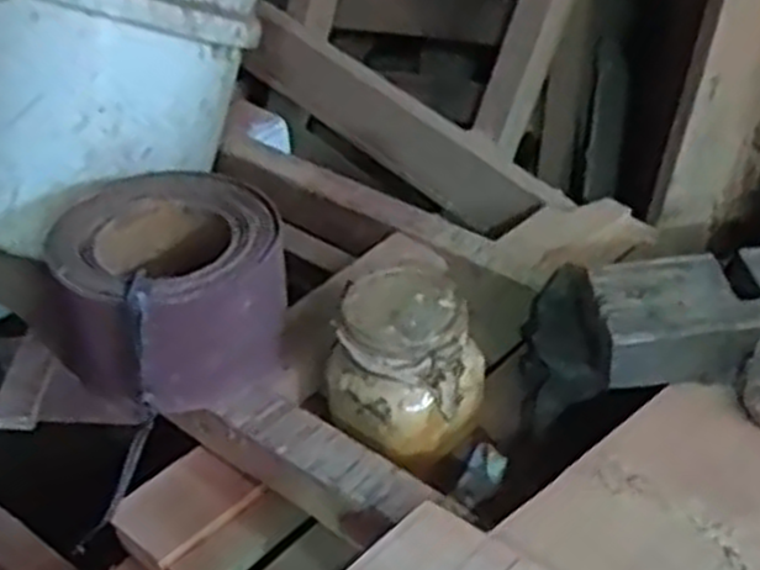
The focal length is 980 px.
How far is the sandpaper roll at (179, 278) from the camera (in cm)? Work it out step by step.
Edge pixels: (46, 267), (286, 267)
True span: about 19.0 cm
Span in pixels = 286 - 46 = 240 px
Distance from the camera = focal length * true span / span in pixels = 980 * 19.0 / 240 = 77.6 cm
